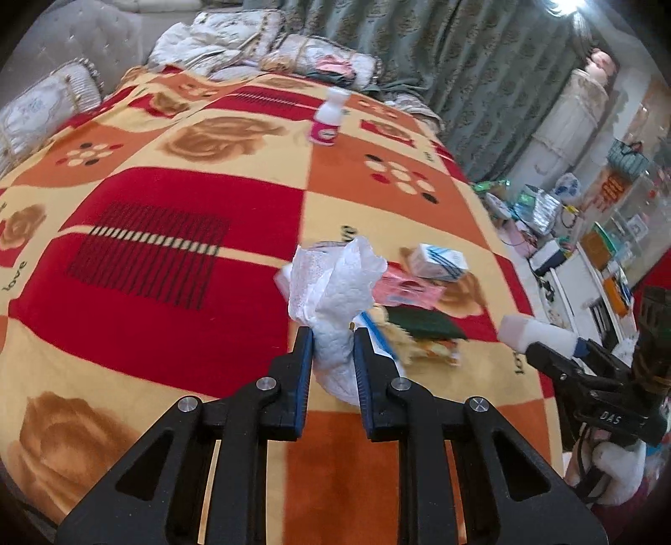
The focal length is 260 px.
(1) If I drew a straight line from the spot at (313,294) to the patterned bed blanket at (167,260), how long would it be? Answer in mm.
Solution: ~125 millimetres
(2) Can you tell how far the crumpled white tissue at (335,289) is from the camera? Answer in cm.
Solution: 11.4 centimetres.
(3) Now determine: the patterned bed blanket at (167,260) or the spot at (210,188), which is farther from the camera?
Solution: The spot at (210,188) is the more distant one.
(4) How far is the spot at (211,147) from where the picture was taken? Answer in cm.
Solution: 26.8 centimetres, roughly.
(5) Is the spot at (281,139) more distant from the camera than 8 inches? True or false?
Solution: true
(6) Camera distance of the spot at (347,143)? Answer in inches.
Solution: Depth: 15.1 inches.
